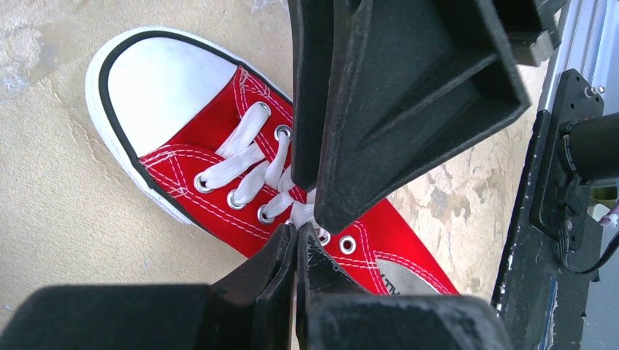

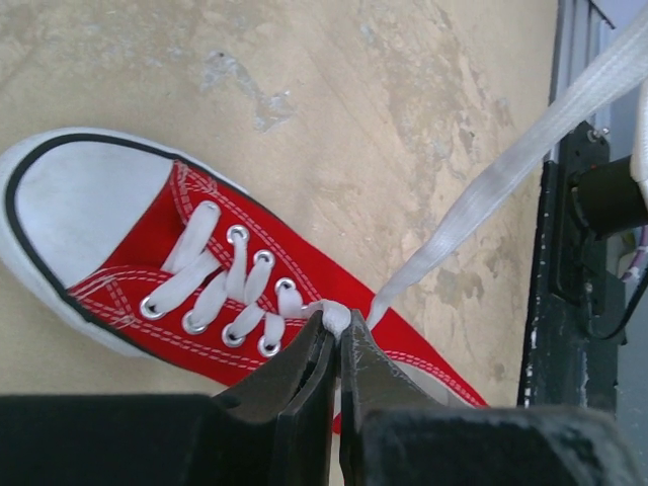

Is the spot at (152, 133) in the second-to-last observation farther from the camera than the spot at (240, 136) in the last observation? nope
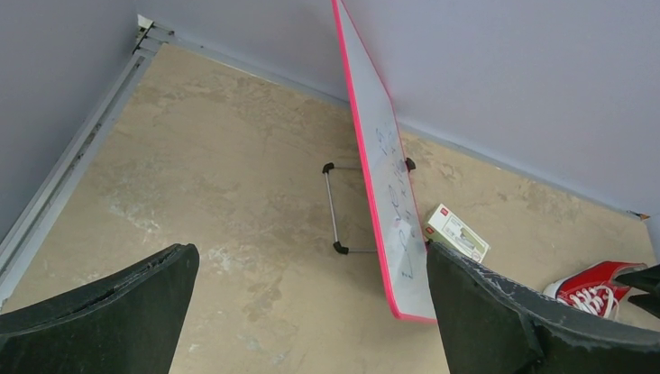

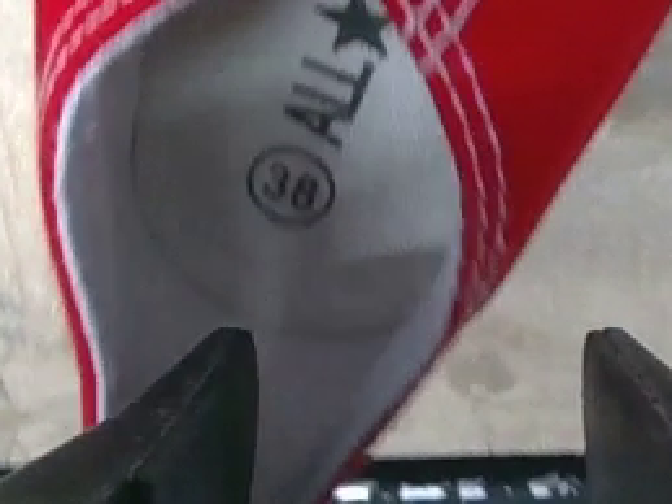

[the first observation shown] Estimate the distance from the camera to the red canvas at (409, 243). 0.177 meters
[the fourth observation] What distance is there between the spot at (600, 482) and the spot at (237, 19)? 0.069 meters
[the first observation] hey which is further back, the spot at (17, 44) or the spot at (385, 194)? the spot at (17, 44)
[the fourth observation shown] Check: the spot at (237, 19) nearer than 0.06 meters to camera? nope
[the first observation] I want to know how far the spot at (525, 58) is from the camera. 0.097 meters
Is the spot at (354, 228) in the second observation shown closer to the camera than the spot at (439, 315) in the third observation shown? nope
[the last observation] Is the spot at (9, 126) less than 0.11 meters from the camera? nope
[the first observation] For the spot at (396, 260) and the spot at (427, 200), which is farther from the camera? the spot at (427, 200)
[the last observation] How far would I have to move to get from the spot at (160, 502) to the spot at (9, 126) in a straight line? 0.117 meters
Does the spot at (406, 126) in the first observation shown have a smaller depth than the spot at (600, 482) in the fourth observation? yep
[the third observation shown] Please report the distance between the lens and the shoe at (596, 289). 0.679 meters
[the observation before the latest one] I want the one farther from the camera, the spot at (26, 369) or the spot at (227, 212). the spot at (227, 212)
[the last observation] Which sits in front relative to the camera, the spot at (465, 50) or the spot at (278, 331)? the spot at (465, 50)
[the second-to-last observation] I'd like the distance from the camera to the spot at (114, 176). 0.547 meters
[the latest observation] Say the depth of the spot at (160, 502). 0.094 meters
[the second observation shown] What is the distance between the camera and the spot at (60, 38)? 0.221 meters
